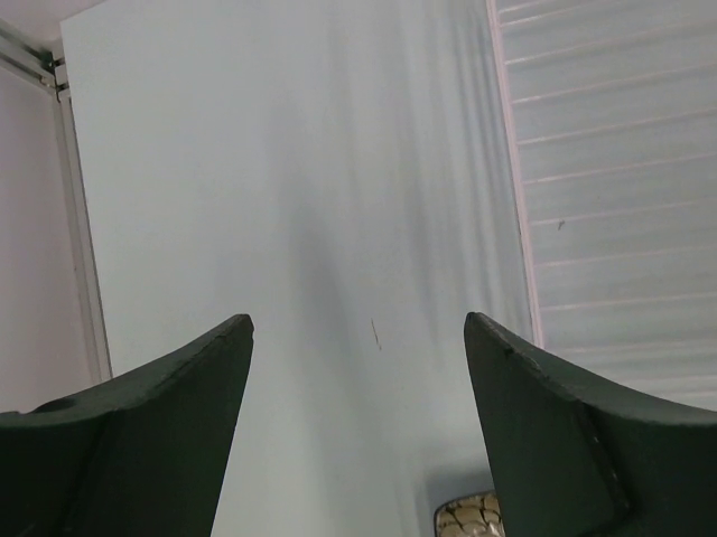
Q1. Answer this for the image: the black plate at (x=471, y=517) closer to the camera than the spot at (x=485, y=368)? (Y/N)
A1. N

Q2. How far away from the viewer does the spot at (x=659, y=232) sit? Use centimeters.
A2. I'd say 29.8 cm.

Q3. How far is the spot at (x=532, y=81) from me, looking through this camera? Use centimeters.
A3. The depth is 32.8 cm.

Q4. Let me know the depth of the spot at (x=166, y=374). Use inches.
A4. Somewhere near 3.6 in.

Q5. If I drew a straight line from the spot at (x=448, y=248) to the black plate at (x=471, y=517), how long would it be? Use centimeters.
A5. Somewhere around 18.6 cm.

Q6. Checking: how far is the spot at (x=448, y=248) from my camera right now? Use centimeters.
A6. About 33.0 cm from the camera.

